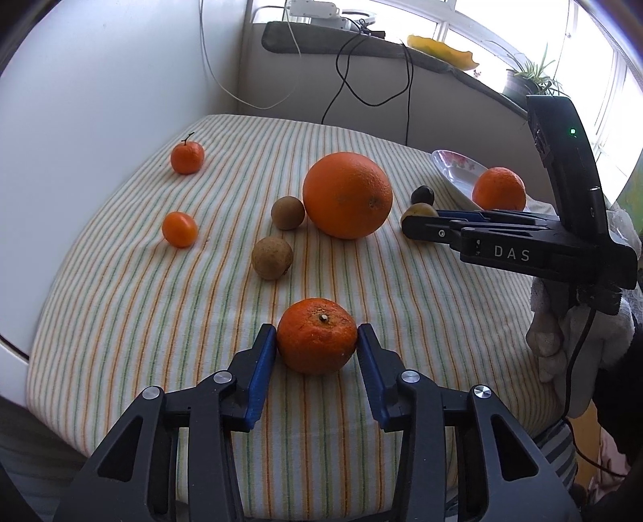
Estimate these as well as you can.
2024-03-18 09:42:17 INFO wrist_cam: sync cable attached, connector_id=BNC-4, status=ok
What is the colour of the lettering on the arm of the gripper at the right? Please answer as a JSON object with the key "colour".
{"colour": "white"}
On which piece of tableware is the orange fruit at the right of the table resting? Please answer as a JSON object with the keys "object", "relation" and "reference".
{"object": "orange fruit", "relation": "on", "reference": "plate"}
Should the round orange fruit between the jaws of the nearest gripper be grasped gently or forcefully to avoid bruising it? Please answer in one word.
Gently
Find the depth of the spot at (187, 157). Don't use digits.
Twenty-one centimetres.
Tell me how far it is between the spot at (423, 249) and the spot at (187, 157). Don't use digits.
Twenty-four centimetres.
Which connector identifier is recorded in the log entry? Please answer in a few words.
Connector BNC-4
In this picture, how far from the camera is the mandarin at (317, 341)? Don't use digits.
Ten centimetres.
